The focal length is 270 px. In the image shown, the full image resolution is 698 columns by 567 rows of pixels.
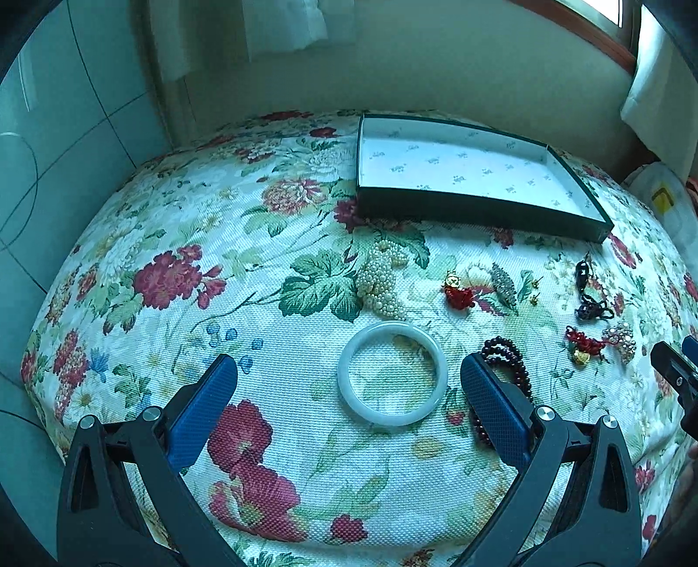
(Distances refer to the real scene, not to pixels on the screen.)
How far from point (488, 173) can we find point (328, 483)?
0.376 metres

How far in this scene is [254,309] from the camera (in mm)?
194

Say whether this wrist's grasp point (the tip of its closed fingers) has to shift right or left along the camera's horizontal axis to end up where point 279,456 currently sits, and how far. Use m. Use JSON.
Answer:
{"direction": "left", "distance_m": 0.041}

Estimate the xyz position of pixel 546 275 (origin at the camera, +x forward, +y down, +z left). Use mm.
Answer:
(206, -6, -189)

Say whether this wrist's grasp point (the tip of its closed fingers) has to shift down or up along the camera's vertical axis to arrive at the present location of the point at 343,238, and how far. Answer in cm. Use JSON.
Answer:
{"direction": "up", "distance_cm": 7.3}

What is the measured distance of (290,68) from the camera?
45.7cm

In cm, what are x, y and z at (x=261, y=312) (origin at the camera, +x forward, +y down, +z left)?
(19.2, 2.3, 6.5)

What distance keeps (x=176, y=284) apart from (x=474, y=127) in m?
0.450

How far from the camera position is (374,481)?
0.123 metres

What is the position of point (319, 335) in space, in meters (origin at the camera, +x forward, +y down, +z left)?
(0.181, 0.037, 0.020)

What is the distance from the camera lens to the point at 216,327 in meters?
0.185

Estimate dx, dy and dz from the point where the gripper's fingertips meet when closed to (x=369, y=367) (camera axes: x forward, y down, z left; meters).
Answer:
(0.036, 0.020, -0.014)

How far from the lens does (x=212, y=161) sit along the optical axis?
349 mm

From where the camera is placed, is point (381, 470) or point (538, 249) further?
point (538, 249)

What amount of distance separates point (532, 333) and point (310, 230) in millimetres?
211

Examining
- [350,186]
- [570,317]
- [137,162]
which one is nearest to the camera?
[570,317]

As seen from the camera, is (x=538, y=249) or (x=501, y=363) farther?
(x=538, y=249)

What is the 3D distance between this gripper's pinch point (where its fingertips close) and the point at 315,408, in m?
0.051

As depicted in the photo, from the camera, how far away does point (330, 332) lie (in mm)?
183

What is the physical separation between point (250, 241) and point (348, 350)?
0.456 feet

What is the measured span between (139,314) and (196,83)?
2.109 feet

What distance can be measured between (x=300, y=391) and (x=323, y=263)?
10.4cm

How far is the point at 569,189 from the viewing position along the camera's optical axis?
0.291 meters

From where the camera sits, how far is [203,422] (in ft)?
0.254

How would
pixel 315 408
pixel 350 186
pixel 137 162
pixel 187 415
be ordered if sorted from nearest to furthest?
pixel 187 415
pixel 315 408
pixel 350 186
pixel 137 162

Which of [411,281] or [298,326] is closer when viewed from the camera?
[298,326]

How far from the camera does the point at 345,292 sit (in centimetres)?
20.1
